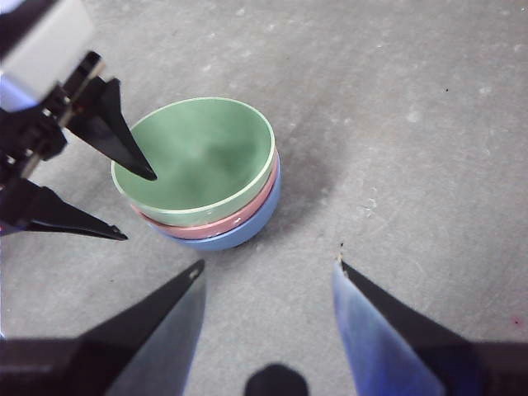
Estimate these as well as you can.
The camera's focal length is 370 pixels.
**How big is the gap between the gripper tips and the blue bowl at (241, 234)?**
21.5 cm

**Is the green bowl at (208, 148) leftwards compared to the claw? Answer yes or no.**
Yes

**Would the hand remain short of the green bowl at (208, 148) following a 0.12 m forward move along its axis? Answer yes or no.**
Yes

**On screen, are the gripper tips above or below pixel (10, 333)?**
Above

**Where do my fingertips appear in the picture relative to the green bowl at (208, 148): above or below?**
Below

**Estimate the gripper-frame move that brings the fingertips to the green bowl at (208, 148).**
Left 6.8 cm / down 2.6 cm / forward 28.8 cm

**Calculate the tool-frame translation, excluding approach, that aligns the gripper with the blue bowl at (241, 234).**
Left 2.7 cm / down 8.6 cm

